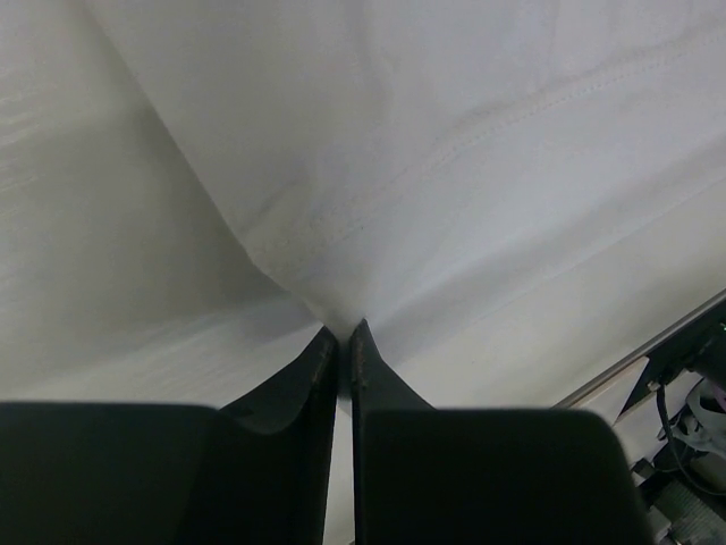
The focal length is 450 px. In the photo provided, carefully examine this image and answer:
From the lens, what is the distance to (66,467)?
3.1 centimetres

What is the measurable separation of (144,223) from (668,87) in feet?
0.719

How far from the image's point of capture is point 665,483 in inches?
144.06

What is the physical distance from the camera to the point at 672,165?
9.05 inches

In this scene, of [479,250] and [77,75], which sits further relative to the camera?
[479,250]

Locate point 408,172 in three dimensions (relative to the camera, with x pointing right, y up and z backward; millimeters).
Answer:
(15, 35, -147)

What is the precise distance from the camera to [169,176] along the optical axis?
0.110 meters

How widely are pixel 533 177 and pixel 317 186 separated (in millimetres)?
97

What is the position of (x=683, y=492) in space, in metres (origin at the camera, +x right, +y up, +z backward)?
(2.601, -1.747, -3.579)

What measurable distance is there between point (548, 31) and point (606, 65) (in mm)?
39

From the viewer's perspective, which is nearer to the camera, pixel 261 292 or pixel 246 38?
pixel 246 38

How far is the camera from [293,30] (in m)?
0.103

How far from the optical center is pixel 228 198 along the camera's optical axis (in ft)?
0.392

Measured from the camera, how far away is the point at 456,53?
130 mm

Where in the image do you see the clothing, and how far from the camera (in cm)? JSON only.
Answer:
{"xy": [454, 136], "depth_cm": 14.9}

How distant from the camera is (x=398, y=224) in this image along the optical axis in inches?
6.18

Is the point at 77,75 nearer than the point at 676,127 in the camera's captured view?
Yes

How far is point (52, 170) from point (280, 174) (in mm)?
53
